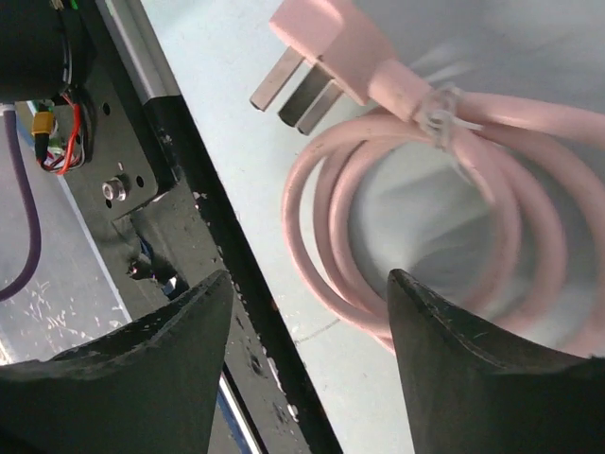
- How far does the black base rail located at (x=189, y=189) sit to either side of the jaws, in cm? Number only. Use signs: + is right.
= -5.9
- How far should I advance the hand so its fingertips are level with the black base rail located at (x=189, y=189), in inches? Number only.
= 2.5
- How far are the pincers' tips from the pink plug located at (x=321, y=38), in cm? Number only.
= 8.1
